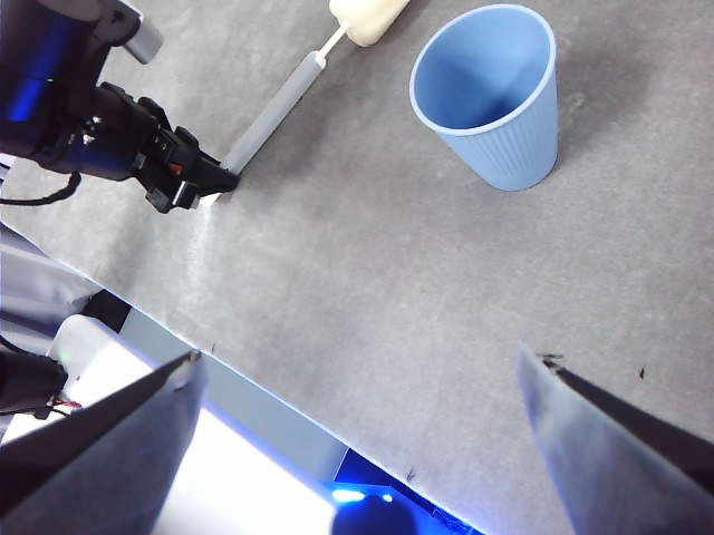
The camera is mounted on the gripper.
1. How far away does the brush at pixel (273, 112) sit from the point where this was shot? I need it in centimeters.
The brush at pixel (273, 112) lies at roughly 50.6 cm from the camera.
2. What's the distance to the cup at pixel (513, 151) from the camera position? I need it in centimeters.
The depth at the cup at pixel (513, 151) is 29.4 cm.
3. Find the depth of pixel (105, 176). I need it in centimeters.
Pixel (105, 176) lies at roughly 40.9 cm from the camera.
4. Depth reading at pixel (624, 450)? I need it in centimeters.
The range from the camera to pixel (624, 450) is 9.1 cm.
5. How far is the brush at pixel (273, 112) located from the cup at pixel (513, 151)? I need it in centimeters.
The cup at pixel (513, 151) lies at a distance from the brush at pixel (273, 112) of about 29.1 cm.
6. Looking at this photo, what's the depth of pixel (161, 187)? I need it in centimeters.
Relative to the camera, pixel (161, 187) sits at a depth of 43.7 cm.
